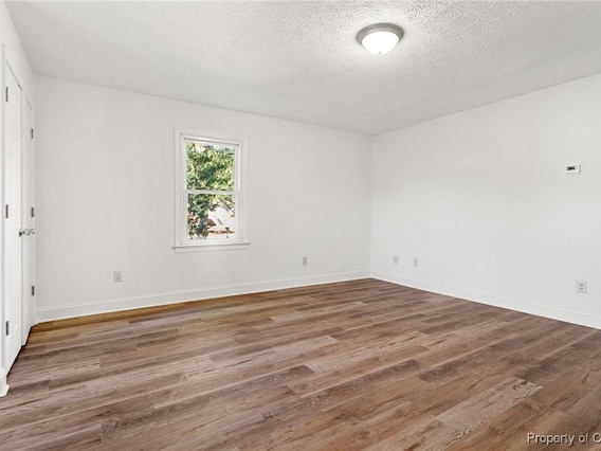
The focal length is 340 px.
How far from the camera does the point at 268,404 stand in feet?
6.43

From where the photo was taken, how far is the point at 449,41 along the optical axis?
2723 mm

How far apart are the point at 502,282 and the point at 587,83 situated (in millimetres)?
2290

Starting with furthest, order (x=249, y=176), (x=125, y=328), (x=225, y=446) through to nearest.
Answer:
(x=249, y=176)
(x=125, y=328)
(x=225, y=446)

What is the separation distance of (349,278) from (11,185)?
4517 mm

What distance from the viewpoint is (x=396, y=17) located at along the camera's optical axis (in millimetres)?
2404

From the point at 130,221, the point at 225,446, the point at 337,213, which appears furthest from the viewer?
the point at 337,213

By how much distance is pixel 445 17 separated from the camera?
2.39 m

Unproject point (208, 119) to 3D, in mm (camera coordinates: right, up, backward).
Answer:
(-1189, 1383, -4390)

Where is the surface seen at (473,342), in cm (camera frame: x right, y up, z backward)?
(151, -102, -293)

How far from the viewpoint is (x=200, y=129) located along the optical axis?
433 cm

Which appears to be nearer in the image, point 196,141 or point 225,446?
point 225,446

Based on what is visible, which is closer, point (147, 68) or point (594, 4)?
point (594, 4)

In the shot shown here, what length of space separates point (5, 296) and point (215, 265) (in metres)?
2.42

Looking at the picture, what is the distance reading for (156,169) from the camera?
406 centimetres

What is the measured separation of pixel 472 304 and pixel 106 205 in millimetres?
4505

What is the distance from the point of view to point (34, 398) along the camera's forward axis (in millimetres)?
2022

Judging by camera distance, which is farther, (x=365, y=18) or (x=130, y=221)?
(x=130, y=221)

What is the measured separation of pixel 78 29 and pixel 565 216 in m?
4.83

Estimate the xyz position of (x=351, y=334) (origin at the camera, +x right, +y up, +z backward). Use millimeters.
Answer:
(475, -1004, -3120)

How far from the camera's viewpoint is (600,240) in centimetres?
332

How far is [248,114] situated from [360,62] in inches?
79.8

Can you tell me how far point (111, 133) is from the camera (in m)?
3.80
